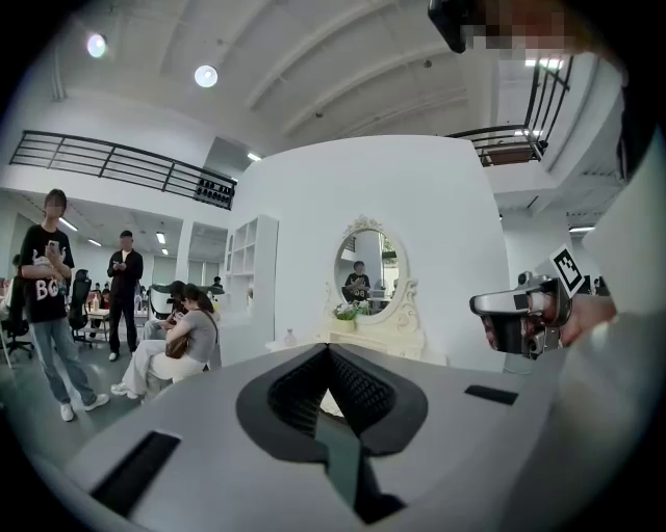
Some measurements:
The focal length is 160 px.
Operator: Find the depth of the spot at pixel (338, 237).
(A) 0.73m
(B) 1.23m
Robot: (B) 1.23m
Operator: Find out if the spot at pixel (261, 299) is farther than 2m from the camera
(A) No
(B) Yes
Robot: (A) No
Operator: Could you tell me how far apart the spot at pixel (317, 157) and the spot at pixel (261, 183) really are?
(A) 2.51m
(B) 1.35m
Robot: (B) 1.35m
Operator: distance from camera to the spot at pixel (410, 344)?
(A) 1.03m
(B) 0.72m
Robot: (B) 0.72m
